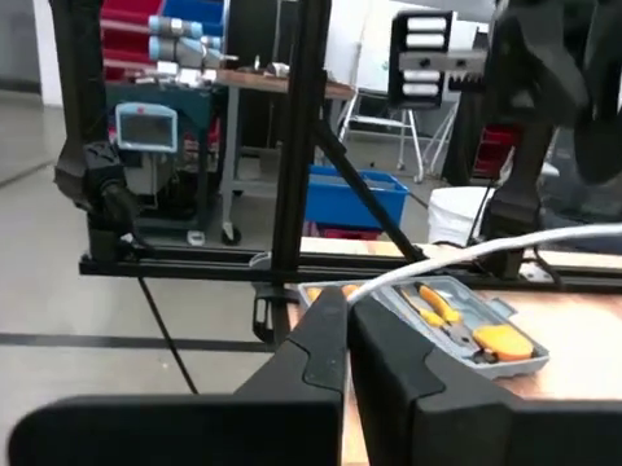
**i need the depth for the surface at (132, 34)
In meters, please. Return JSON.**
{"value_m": 3.46}

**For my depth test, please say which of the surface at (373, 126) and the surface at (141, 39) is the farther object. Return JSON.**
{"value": "surface at (373, 126)"}

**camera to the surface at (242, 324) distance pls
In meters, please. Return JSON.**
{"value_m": 1.76}

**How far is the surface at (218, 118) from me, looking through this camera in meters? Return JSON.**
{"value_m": 2.32}

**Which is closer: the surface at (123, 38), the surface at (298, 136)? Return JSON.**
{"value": "surface at (298, 136)"}

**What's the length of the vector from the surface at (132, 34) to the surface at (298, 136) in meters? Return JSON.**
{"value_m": 3.62}

